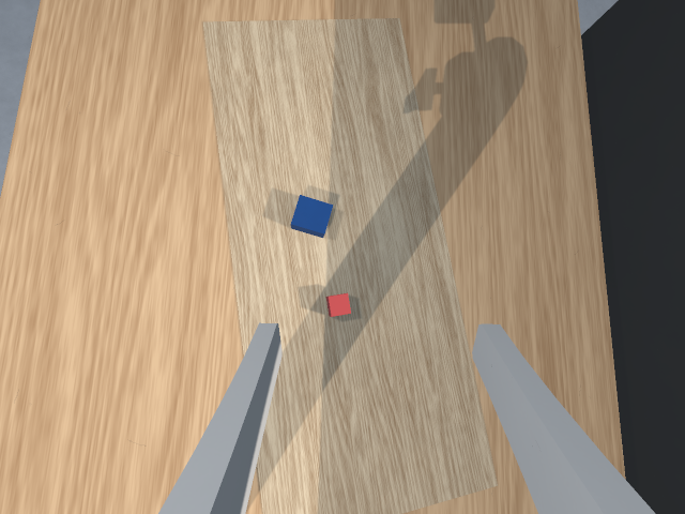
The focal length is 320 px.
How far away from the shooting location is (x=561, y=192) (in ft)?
1.634

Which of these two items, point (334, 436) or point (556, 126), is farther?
point (556, 126)

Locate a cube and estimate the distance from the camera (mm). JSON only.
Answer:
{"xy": [338, 304], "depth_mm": 394}

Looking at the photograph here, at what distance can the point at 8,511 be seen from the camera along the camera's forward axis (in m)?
0.338

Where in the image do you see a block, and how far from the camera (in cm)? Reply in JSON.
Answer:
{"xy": [311, 216], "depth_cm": 40.7}

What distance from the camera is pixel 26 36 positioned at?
3.736 ft

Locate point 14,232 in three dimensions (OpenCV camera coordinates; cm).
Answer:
(-39.1, -2.9, 37.9)

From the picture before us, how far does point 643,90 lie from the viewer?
21.12 inches

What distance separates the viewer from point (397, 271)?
1.439 ft

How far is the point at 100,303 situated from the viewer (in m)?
0.381

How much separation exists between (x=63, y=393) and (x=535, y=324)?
0.607 m

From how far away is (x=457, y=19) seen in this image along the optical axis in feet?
1.701

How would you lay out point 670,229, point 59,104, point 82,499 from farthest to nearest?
point 670,229
point 59,104
point 82,499

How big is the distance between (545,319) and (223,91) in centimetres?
56.2

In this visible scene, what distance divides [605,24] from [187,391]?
3.122ft

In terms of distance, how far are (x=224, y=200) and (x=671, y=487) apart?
0.768 meters

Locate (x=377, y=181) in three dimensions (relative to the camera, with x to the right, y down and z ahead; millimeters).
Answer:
(50, -108, 454)

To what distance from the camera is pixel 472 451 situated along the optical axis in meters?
0.417

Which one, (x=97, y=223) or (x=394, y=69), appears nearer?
(x=97, y=223)
